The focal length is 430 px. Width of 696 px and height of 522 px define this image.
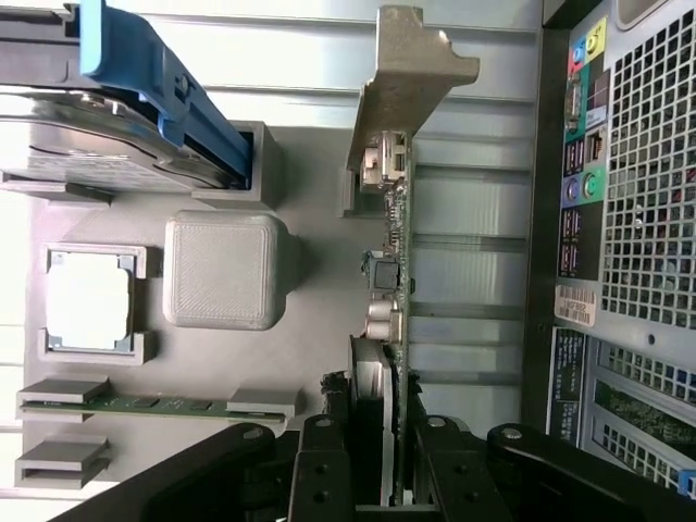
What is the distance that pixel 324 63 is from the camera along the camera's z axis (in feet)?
0.796

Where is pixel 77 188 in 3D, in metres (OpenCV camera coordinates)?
(-0.133, -0.039, 0.210)

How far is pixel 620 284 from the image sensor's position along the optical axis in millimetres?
178

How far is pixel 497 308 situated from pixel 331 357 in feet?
0.328

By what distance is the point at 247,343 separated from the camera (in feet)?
0.795

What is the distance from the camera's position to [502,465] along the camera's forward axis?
97 millimetres

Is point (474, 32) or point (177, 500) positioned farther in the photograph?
point (474, 32)

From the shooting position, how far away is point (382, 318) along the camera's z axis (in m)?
0.148

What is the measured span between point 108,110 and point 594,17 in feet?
0.725

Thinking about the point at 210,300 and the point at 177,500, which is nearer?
the point at 177,500

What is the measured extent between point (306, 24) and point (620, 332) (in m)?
0.224

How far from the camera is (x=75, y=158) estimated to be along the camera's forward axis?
0.143 metres

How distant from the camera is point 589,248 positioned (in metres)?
0.201

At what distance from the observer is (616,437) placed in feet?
0.674

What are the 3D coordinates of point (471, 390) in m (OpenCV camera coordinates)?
(0.073, 0.073, 0.249)

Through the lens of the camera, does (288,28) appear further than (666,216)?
Yes

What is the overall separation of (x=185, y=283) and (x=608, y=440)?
0.714 ft

